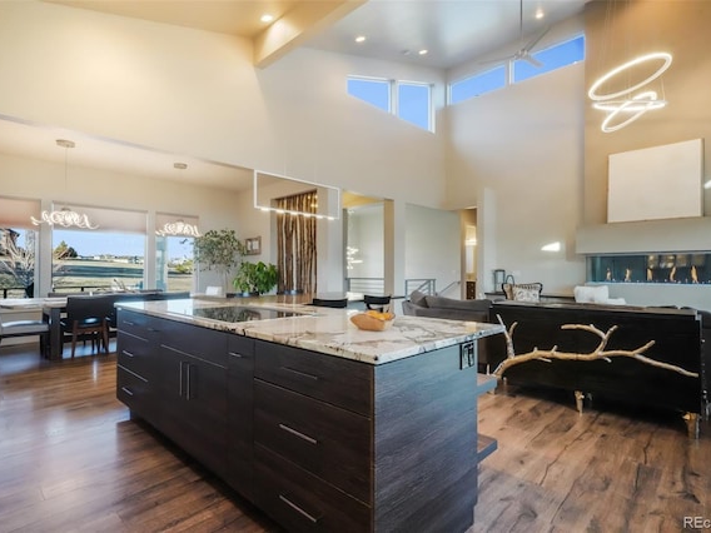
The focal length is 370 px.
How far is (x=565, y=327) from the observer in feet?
10.5

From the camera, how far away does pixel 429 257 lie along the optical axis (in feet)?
30.9

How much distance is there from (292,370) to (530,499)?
148cm

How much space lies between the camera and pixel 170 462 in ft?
7.82

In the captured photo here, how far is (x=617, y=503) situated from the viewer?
1911mm

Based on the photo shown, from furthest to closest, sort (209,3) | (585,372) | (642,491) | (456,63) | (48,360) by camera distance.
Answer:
(456,63)
(48,360)
(209,3)
(585,372)
(642,491)

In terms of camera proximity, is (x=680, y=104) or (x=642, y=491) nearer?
(x=642, y=491)

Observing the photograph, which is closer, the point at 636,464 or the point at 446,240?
the point at 636,464

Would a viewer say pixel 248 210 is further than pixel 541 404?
Yes

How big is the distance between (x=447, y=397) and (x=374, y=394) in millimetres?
470

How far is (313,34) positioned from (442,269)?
6.46 metres

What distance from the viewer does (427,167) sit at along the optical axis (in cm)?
842

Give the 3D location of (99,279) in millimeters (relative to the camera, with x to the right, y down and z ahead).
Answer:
(-4817, 249, 7171)

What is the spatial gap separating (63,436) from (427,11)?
22.6 feet

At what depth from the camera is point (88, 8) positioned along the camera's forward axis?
156 inches

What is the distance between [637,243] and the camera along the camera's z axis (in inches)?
238

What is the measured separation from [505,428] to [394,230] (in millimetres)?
5069

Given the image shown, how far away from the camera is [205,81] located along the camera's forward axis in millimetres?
4846

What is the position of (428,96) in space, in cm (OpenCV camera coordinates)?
(174, -402, 882)

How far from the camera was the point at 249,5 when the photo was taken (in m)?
4.32

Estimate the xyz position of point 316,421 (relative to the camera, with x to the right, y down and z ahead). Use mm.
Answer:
(-152, 602, 1460)

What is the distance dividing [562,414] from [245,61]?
5.66 meters

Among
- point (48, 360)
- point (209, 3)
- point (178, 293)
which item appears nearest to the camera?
point (209, 3)
